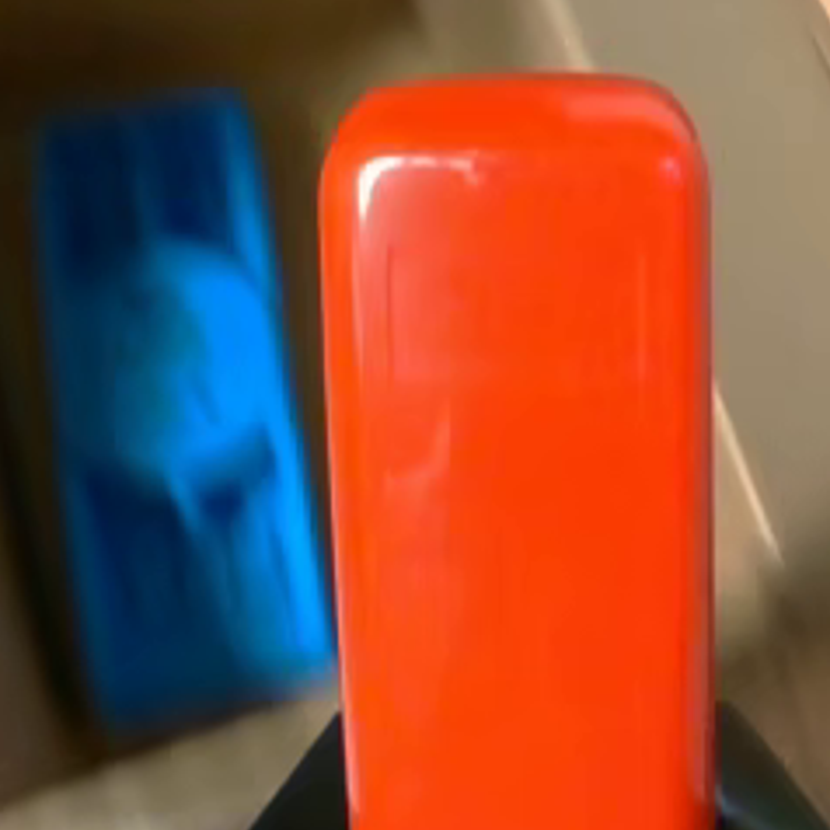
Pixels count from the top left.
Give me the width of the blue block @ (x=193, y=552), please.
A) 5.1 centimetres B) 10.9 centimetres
A

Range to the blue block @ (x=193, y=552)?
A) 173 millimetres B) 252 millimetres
B

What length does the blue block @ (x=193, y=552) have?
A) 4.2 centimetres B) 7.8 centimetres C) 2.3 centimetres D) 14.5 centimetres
D

